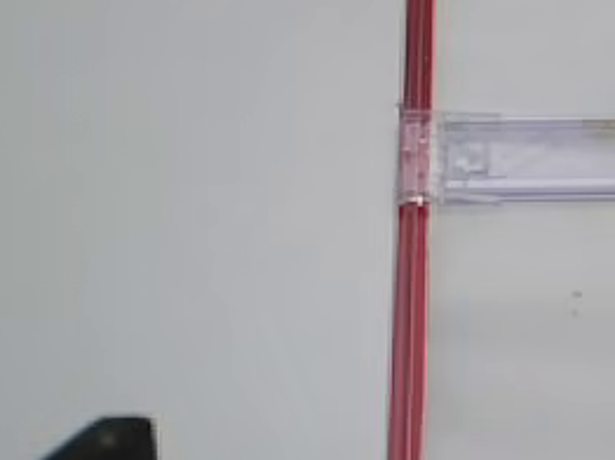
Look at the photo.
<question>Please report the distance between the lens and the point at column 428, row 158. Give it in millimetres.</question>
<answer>407 millimetres</answer>
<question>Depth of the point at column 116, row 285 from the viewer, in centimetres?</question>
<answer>39.7 centimetres</answer>
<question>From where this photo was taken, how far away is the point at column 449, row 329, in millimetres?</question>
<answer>369 millimetres</answer>
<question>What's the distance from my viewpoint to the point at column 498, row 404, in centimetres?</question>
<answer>35.1 centimetres</answer>
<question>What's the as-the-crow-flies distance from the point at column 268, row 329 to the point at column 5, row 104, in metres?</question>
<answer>0.143 metres</answer>
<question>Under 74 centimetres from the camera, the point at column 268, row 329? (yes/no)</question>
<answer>yes</answer>
